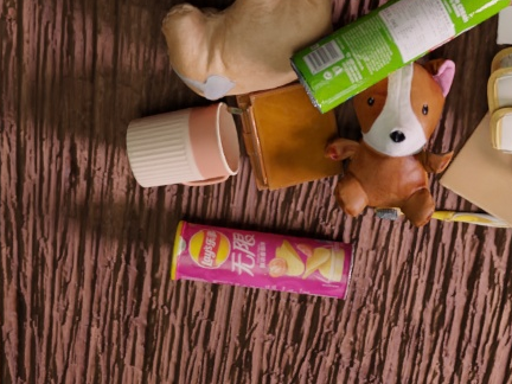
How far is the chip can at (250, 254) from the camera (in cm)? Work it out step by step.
Opposite edges: (172, 250), (350, 271)
True span across the view ≈ 21.5 cm
Span in pixels = √((350 - 172)² + (271 - 250)²) = 179 px
Focal length ≈ 1090 px
Distance = focal length × true span / span in pixels = 1090 × 21.5 / 179 = 130.9 cm
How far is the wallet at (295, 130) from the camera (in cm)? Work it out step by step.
Opposite edges: (278, 87), (300, 184)
True span across the view ≈ 11.2 cm
Span in pixels = √((300 - 278)² + (184 - 87)²) = 99 px
Distance = focal length × true span / span in pixels = 1090 × 11.2 / 99 = 123.3 cm
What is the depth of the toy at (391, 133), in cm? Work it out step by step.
Opposite edges: (416, 63), (416, 227)
True span across the view ≈ 18.1 cm
Span in pixels = 227 - 63 = 164 px
Distance = focal length × true span / span in pixels = 1090 × 18.1 / 164 = 120.3 cm
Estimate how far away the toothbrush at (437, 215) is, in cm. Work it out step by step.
Opposite edges: (374, 212), (503, 221)
True span across the view ≈ 15.6 cm
Span in pixels = √((503 - 374)² + (221 - 212)²) = 129 px
Distance = focal length × true span / span in pixels = 1090 × 15.6 / 129 = 131.8 cm
